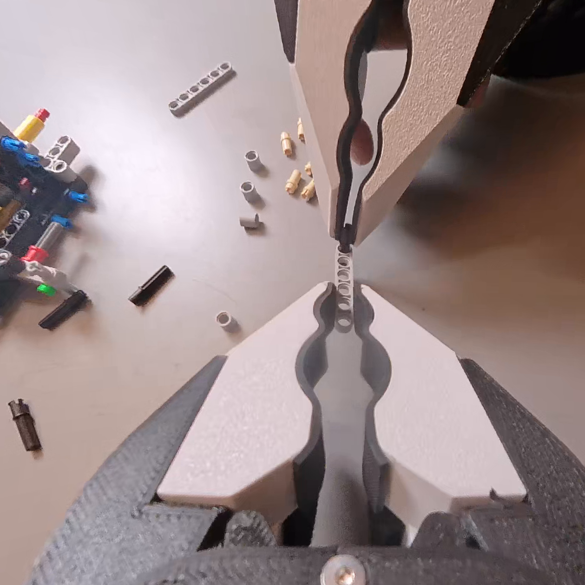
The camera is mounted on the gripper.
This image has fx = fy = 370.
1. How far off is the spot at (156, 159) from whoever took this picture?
approx. 23.2 cm
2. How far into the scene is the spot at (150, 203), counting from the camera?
approx. 22.0 cm
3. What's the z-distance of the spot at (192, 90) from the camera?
approx. 24.6 cm
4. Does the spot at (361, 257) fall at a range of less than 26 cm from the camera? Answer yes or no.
yes
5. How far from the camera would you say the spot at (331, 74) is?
approx. 13.4 cm
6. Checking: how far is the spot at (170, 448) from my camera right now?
approx. 7.4 cm
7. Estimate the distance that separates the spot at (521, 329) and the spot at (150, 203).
approx. 19.9 cm
